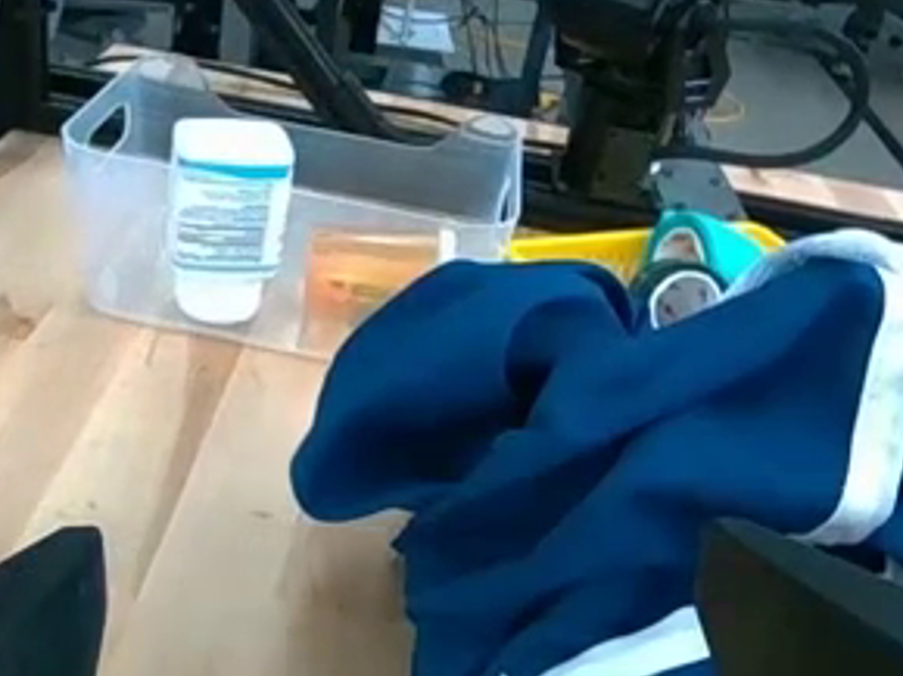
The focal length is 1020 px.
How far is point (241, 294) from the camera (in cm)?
44.6
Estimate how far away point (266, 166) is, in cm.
41.3
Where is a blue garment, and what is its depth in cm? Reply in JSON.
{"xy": [562, 428], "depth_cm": 23.5}
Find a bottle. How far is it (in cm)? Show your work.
Location: (228, 151)
Edge pixels: (226, 323), (234, 121)
Apparent size = √((234 − 226)² + (323 − 121)²) = 202 px
Actual size ≈ 8.7 cm
Distance = focal length × actual size ÷ apparent size = 1020 × 8.7 ÷ 202 = 43.9 cm
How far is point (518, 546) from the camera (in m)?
0.250
